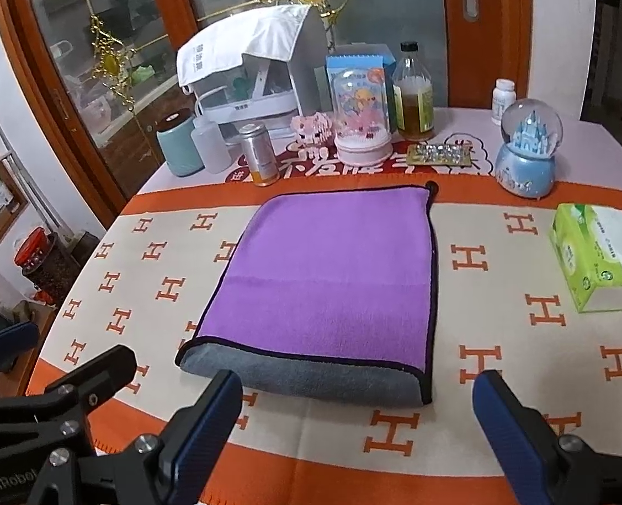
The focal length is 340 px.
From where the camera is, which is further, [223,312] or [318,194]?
[318,194]

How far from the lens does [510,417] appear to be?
7.8cm

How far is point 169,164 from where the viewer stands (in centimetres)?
73.0

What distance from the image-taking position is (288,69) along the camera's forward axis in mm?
610

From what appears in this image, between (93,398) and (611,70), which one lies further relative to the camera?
(611,70)

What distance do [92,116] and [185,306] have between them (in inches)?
50.05

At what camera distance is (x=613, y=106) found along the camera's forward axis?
6.736ft

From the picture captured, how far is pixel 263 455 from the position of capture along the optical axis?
0.297 m

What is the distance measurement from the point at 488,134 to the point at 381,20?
0.364 m

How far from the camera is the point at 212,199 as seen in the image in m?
0.636

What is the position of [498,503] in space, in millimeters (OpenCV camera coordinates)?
(160, 224, 203)

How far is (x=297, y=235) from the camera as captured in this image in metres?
0.495

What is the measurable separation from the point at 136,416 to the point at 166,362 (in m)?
0.086

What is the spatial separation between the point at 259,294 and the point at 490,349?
0.290 meters

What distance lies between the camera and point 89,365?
115 mm

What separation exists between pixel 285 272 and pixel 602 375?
0.417 m

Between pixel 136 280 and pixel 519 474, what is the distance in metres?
0.595

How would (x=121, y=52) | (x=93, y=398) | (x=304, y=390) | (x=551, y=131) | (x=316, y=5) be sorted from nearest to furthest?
(x=93, y=398), (x=304, y=390), (x=551, y=131), (x=316, y=5), (x=121, y=52)

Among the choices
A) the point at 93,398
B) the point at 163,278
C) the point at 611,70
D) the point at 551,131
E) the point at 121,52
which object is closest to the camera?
the point at 93,398

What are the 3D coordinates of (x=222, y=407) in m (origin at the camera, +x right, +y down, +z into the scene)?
(-0.031, 0.050, 0.100)

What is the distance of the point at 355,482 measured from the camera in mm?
258

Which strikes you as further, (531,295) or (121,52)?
(121,52)

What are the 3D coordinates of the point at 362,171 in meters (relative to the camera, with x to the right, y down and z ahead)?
(0.088, -0.144, 0.582)
